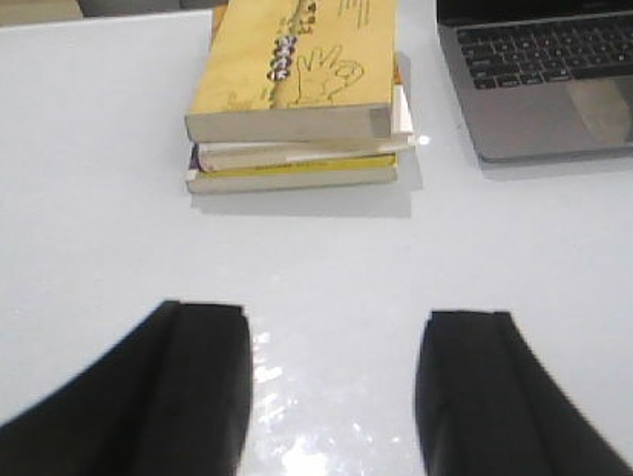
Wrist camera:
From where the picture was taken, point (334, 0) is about 62.0 cm away.
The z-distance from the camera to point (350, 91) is 51.8 cm.
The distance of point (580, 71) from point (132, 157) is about 37.3 cm.
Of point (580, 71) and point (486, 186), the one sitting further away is point (580, 71).
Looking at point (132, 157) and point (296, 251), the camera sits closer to point (296, 251).
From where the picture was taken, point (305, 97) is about 52.0 cm away.
